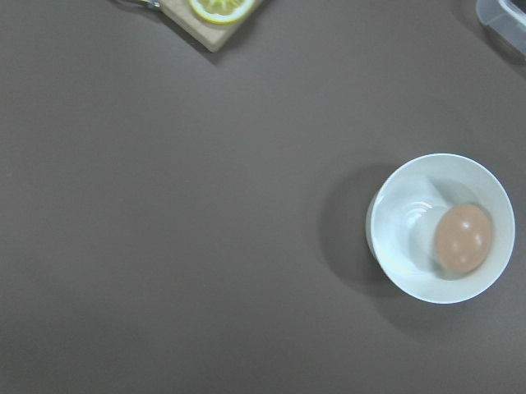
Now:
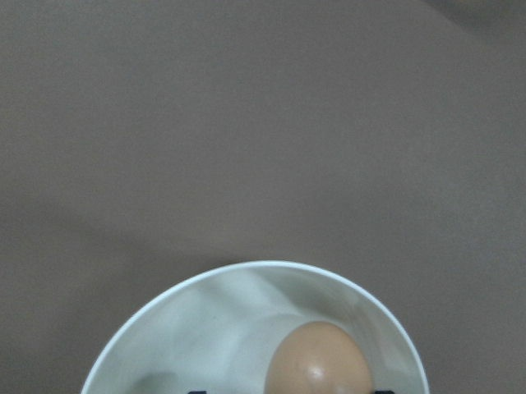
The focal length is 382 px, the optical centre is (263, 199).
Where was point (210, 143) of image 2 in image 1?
[414, 118]
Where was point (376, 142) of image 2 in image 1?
[490, 132]
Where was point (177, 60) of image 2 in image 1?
[405, 80]
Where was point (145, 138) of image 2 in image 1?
[387, 111]
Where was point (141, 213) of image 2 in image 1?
[380, 144]
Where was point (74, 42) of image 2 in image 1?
[364, 66]
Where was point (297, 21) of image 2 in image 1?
[460, 71]
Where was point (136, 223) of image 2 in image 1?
[377, 148]
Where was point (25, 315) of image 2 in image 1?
[324, 180]
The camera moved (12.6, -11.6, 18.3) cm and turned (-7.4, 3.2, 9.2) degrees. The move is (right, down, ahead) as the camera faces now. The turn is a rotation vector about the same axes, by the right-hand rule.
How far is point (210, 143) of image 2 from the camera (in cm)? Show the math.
In image 1: (414, 118)
Lens distortion: small
Without the rotation = (414, 118) rotated by (7.4, -3.2, -9.2) degrees = (376, 45)
Disparity in x = 376 - 210 = 166 px
Pixels from centre = 376 - 263 = 113 px
Depth = (focal length * move right - pixels from centre * move ahead) / disparity = (382 * 12.6 - 113 * 18.3) / 166 = (4813.2 - 2067.9) / 166 = 2745.3 / 166 = 16.5 cm
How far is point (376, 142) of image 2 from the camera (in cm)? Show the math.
In image 1: (490, 132)
Lens distortion: small
Without the rotation = (490, 132) rotated by (7.4, -3.2, -9.2) degrees = (452, 48)
Disparity in y = 48 - 142 = -94 px
Pixels from centre = 48 - 199 = -151 px
Depth = (focal length * move down - pixels from centre * move ahead) / disparity = (382 * (-11.6) - (-151) * 18.3) / (-94) = (-4431.2 - (-2763.3)) / (-94) = -1667.9 / (-94) = 17.7 cm
